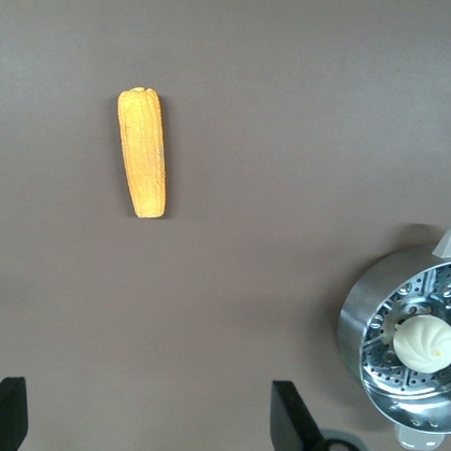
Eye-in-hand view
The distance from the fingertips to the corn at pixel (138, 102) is 38.5 cm.
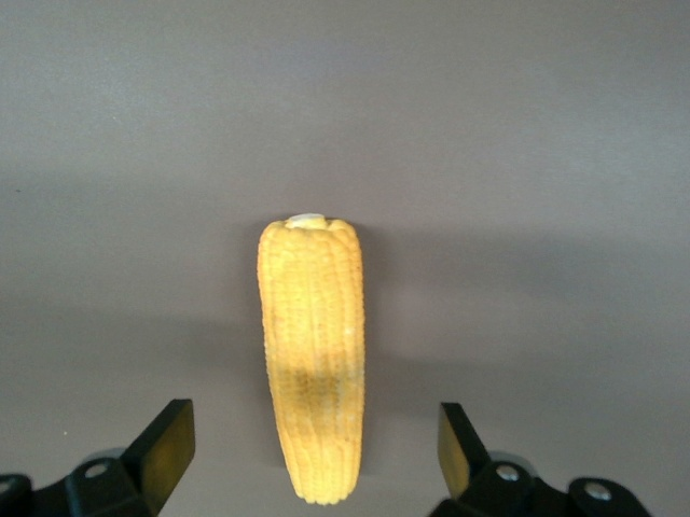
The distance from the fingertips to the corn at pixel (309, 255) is 6.7 cm.
